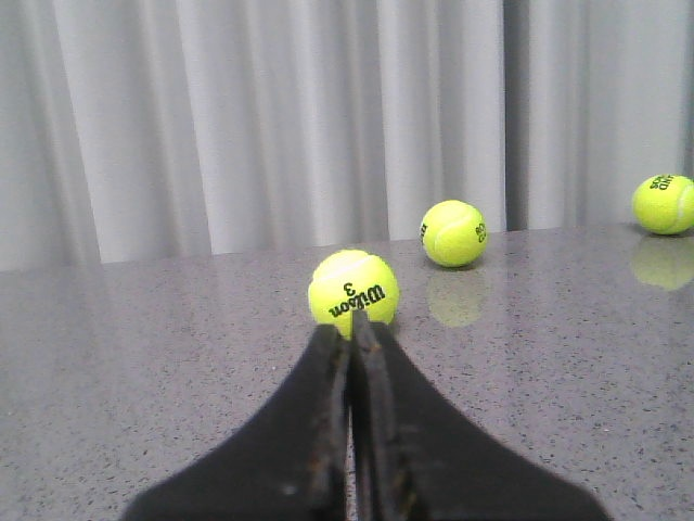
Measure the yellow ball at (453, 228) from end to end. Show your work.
True size ≈ 6.7 cm
Endpoints: (453, 200), (453, 266)
Apparent size = 266 - 200 = 66 px
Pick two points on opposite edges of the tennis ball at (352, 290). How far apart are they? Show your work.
True size ≈ 6.5 cm
Endpoints: (310, 307), (393, 275)
Apparent size = √((393 - 310)² + (307 - 275)²) = 89 px
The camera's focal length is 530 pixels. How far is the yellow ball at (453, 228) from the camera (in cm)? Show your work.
Distance = focal length · true size / apparent size = 530 · 6.7 / 66 = 53.8 cm
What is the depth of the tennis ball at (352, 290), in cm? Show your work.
Distance = focal length · true size / apparent size = 530 · 6.5 / 89 = 38.7 cm
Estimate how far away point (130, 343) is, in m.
0.43
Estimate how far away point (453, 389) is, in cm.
32.3
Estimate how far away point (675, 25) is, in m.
0.60
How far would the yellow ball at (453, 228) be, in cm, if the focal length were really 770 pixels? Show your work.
Distance = focal length · true size / apparent size = 770 · 6.7 / 66 = 78.2 cm
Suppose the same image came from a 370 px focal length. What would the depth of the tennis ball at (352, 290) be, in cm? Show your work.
Distance = focal length · true size / apparent size = 370 · 6.5 / 89 = 27.0 cm
